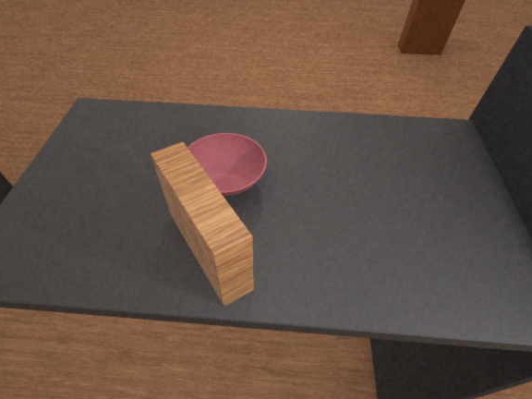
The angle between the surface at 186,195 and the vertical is 90°.
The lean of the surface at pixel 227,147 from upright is 43°.
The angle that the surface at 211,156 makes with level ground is 35°.
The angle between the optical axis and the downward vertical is 41°.
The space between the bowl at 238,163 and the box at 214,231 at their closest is 5 mm.
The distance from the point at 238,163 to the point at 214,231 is 306 mm.
